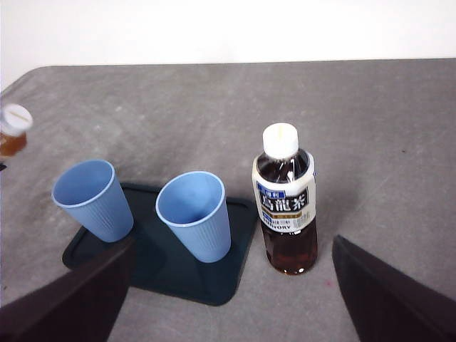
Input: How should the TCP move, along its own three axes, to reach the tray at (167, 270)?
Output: The hand-frame displacement from the fingertips to the tray at (167, 270) is 89 millimetres to the left, 208 millimetres down and 248 millimetres forward.
